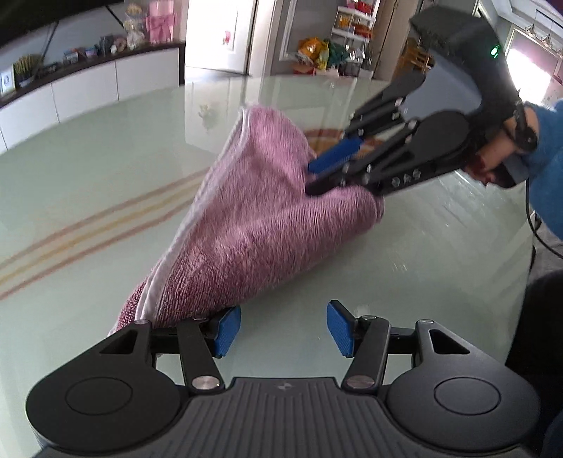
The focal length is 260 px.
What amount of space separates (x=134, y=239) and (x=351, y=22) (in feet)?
9.260

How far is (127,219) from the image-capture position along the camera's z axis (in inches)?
8.96

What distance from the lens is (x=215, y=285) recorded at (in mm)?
136

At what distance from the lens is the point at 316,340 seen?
0.185m

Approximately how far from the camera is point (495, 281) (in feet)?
0.842

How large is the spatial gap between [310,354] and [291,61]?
256.0cm

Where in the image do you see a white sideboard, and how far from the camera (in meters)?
(88,88), 0.966 meters

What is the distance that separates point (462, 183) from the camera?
0.407 m

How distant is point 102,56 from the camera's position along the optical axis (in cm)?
96.8

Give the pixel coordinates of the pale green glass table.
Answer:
(88, 183)

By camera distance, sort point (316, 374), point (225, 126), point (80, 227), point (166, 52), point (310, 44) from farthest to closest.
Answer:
1. point (310, 44)
2. point (166, 52)
3. point (225, 126)
4. point (80, 227)
5. point (316, 374)

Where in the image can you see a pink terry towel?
(260,226)

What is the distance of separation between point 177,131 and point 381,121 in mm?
292

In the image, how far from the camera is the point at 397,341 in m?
0.086

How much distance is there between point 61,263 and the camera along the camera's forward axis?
18.0cm

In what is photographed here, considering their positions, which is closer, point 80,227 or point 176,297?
point 176,297

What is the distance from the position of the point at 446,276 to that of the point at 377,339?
0.729ft

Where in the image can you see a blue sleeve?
(542, 155)

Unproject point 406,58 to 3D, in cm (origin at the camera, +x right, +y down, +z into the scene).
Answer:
(170.5, -251.8, 268.3)

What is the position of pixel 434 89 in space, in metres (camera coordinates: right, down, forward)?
(0.114, -0.115, 0.150)

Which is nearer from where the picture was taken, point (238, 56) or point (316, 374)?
point (316, 374)
